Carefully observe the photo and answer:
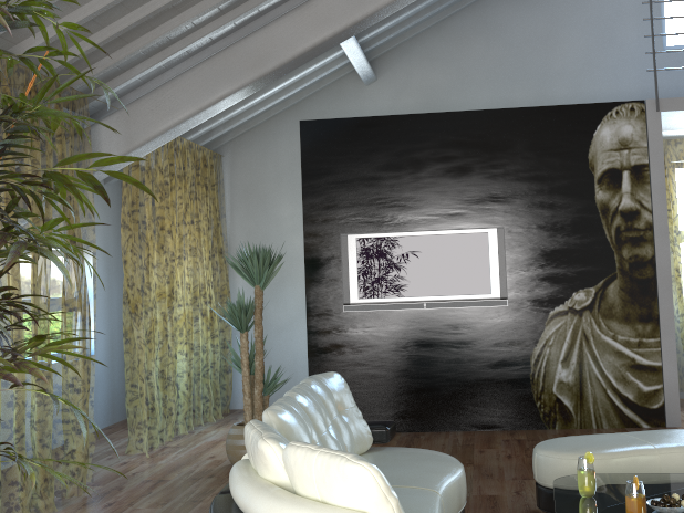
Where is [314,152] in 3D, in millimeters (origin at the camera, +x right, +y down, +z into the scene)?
(-227, -876, 8184)

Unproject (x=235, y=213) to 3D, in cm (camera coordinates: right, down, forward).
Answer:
(-109, -44, 999)

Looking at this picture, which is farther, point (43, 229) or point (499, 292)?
point (499, 292)

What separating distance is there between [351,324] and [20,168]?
3877mm

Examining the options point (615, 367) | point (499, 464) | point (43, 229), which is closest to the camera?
point (43, 229)

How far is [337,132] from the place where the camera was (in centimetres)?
816

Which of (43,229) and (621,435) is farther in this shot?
(621,435)

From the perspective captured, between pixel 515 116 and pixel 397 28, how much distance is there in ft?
6.19

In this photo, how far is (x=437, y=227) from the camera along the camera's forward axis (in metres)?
8.04

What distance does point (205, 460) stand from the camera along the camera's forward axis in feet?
23.6

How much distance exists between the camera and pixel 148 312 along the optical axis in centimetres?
1617

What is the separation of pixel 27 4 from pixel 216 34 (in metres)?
4.60

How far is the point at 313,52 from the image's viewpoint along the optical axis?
6.71m

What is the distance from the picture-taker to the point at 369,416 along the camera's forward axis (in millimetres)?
8088

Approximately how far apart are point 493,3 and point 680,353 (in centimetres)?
655

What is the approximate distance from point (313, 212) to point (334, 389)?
347 cm

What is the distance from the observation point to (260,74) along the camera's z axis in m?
6.63

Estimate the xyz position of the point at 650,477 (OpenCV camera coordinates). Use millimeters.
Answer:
(1408, 1006, 4529)

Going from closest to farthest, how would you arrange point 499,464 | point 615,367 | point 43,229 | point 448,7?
1. point 43,229
2. point 499,464
3. point 615,367
4. point 448,7

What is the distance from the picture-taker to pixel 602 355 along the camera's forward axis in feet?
25.7

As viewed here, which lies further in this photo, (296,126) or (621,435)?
(296,126)

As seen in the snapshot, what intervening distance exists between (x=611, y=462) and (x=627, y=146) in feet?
11.8

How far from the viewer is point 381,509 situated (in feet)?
8.80
